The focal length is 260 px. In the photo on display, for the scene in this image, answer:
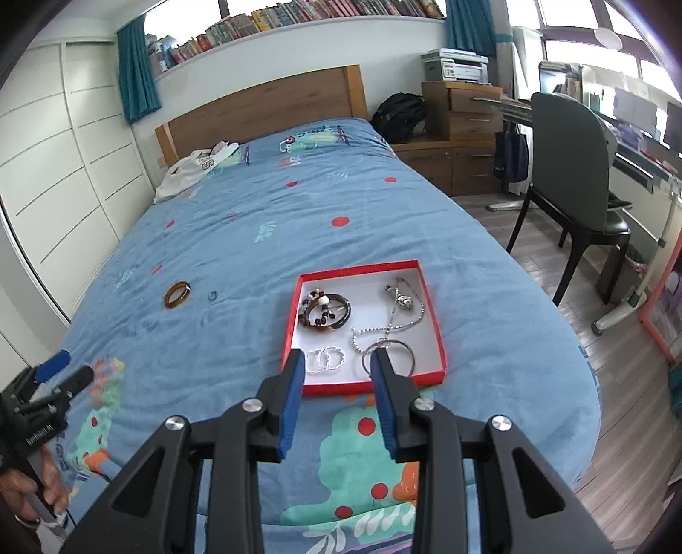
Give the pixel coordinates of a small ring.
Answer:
(212,294)

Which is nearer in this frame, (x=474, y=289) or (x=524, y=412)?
(x=524, y=412)

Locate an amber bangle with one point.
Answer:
(177, 294)

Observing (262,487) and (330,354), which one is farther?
(330,354)

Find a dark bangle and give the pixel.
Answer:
(326, 315)

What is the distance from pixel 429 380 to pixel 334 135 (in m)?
1.381

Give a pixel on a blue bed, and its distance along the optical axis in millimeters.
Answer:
(264, 204), 808 millimeters

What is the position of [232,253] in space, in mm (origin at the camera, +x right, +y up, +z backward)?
(-259, 85, -612)

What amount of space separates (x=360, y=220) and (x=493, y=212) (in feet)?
4.450

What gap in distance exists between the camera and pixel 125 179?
1.356 meters

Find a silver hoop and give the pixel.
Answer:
[390,356]

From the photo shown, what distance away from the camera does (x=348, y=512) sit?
0.692ft

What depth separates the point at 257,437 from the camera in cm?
6.9

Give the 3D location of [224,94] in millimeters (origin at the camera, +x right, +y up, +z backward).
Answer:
(-802, 1374, -1362)

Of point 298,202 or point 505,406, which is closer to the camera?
point 505,406

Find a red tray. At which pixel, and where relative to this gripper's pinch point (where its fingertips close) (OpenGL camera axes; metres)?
(435, 323), offset (0.130, -0.011, -0.202)

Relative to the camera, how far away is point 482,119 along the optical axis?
128.9 centimetres

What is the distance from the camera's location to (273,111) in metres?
1.474

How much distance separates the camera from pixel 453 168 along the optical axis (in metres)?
1.546

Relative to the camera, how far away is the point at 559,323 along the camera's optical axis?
30.9cm

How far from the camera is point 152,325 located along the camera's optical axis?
0.472 meters

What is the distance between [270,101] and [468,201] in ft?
5.091

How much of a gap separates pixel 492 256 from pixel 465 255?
6.2 centimetres
